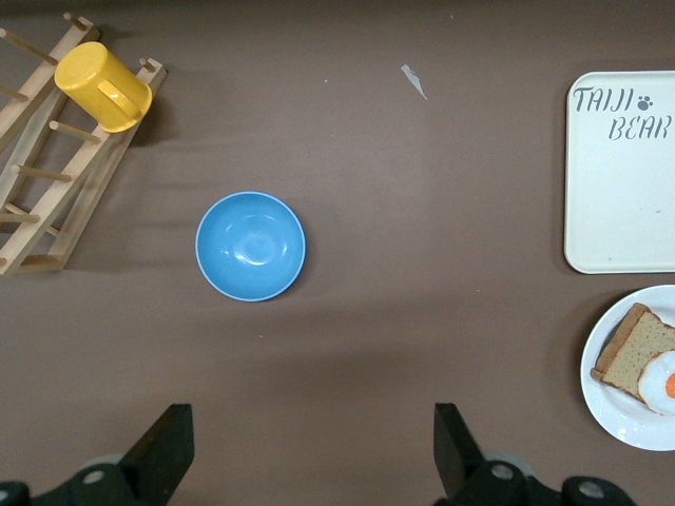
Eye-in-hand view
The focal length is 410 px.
Operator: How far is the yellow mug from where the fingertips are? Say it as you would aloud.
Robot: Forty-four centimetres
Operator: Project the fingertip-to-blue bowl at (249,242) vector onto the approach axis: how long is it? Say it as you would aloud.
Robot: Thirty-eight centimetres
Operator: To get the tool pointing straight at the blue bowl, which way do I go and by how much? Say it as you would aloud.
Robot: Eleven centimetres left, then five centimetres up
